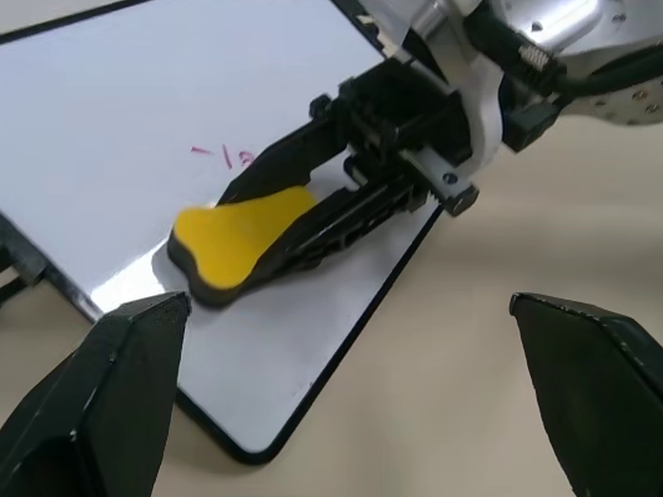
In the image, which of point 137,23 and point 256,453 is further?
point 137,23

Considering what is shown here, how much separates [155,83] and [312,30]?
13.6 cm

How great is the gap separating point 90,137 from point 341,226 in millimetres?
111

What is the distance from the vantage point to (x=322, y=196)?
0.814 feet

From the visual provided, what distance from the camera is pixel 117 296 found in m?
0.18

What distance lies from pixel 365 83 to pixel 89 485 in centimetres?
17.8

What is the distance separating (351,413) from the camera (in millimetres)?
215

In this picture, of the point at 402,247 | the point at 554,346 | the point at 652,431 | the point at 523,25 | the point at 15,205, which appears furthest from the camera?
the point at 402,247

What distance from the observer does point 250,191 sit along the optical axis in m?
0.21

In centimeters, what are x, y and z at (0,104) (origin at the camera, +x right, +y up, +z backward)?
(-12.9, 5.6, -18.7)

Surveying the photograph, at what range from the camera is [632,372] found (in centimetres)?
6.8

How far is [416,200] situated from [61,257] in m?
0.14

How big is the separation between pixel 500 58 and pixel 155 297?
0.397ft

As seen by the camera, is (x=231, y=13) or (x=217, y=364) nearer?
(x=217, y=364)

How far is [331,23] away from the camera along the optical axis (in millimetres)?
348

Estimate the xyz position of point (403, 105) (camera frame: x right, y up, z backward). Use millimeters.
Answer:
(28, 56, -195)

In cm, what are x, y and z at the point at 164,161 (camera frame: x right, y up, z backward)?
(-7.5, 3.9, -21.8)

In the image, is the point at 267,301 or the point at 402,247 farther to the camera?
the point at 402,247

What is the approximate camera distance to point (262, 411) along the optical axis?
0.19 m

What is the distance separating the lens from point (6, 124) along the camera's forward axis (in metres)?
0.18

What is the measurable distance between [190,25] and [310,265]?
0.16m

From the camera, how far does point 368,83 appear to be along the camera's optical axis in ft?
0.66

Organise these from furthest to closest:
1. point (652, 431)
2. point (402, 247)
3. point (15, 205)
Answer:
point (402, 247) > point (15, 205) > point (652, 431)
